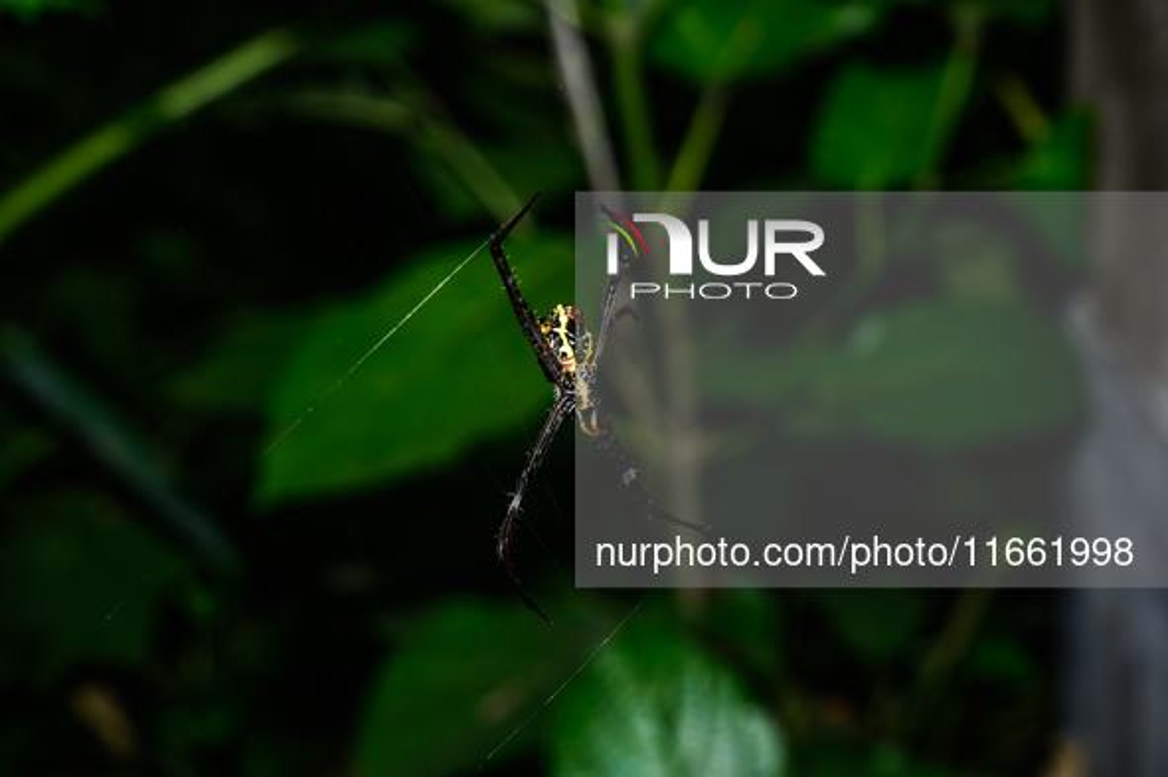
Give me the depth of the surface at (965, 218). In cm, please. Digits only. 18.9
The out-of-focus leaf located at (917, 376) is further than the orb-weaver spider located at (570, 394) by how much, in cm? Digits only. 2.9
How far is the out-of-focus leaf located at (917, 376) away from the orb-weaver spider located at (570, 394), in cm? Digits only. 6.7
